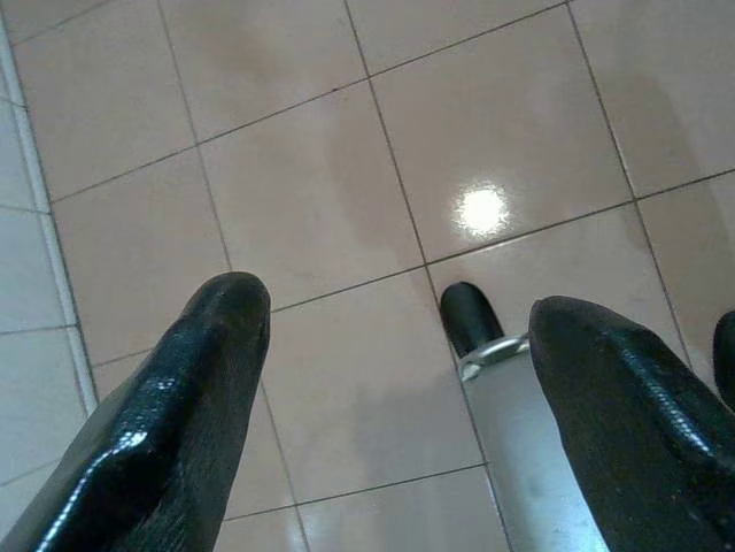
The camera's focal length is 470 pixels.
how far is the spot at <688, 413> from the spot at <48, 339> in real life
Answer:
86.2 cm
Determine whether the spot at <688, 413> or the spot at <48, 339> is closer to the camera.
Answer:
the spot at <688, 413>
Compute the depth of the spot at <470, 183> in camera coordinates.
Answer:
66.0 cm
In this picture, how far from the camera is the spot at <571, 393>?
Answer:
8.6 cm
